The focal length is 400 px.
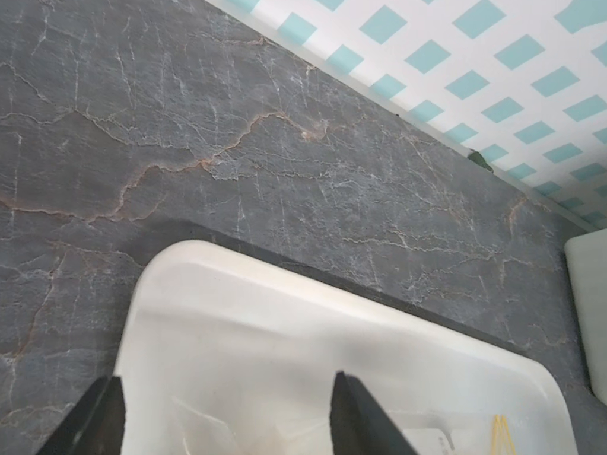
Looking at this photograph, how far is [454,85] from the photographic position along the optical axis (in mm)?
434

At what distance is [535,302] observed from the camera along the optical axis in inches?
18.16

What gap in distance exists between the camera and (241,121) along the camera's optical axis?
271 mm

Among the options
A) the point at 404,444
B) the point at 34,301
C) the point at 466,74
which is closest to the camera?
the point at 404,444

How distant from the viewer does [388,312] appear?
29.4 centimetres

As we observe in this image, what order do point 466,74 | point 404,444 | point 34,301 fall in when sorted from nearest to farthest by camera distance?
1. point 404,444
2. point 34,301
3. point 466,74

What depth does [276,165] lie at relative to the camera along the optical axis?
0.926ft

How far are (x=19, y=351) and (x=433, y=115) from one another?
1.469ft

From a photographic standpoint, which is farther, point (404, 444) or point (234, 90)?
point (234, 90)

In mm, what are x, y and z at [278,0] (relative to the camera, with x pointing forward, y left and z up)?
(333, 22, 187)

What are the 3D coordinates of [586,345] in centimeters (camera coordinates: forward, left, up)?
(48.2, -27.4, -10.6)

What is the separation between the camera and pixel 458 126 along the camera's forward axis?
49.3cm

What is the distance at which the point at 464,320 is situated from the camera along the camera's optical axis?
37.5cm

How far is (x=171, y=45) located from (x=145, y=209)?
0.114 meters

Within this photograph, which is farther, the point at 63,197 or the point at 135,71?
the point at 135,71

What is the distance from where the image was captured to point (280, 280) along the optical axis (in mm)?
246

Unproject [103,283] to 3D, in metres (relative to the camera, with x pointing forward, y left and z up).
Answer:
(0.184, 0.098, -0.026)

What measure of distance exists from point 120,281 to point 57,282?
0.030 meters

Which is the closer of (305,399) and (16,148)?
(16,148)

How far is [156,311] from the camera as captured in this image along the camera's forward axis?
19.5 centimetres

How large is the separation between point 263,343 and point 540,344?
31.6 centimetres

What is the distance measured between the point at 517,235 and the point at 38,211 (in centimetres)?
46.6

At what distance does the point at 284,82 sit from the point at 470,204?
0.235m
